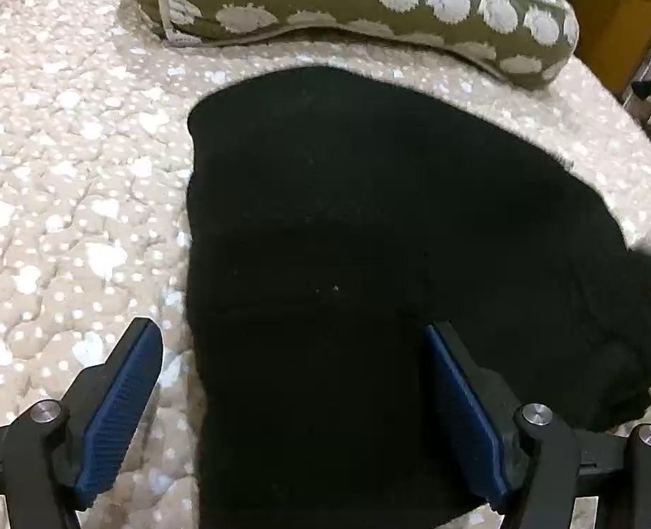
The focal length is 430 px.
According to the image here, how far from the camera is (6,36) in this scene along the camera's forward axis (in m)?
0.225

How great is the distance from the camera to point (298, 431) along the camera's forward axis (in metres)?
0.091

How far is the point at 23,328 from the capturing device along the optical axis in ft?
0.413

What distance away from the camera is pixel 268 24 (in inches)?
10.50

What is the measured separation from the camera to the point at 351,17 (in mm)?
279

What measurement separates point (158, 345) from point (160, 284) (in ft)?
0.142

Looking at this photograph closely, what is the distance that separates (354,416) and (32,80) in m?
0.262

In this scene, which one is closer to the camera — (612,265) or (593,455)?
(593,455)

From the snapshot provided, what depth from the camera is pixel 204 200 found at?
0.127m

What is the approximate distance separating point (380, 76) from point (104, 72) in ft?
0.639

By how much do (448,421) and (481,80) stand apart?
0.332 m

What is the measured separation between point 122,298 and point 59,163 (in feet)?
0.277

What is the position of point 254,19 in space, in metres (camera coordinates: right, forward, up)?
(-0.046, 0.256, 0.165)

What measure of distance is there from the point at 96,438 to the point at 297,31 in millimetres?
320

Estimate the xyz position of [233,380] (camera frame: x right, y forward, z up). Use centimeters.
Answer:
(-2.1, 9.9, -2.8)

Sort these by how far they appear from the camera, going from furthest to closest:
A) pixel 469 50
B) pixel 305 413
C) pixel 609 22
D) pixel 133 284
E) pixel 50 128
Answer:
pixel 609 22, pixel 469 50, pixel 50 128, pixel 133 284, pixel 305 413

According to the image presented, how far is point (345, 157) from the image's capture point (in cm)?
12.7

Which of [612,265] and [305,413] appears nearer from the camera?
[305,413]

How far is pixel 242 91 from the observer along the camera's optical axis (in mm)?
148

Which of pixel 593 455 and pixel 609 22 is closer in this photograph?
pixel 593 455

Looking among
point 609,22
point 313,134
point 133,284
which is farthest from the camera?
point 609,22

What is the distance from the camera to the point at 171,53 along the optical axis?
0.836 ft

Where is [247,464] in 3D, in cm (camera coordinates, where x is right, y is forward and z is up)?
(-1.7, 8.9, -4.5)
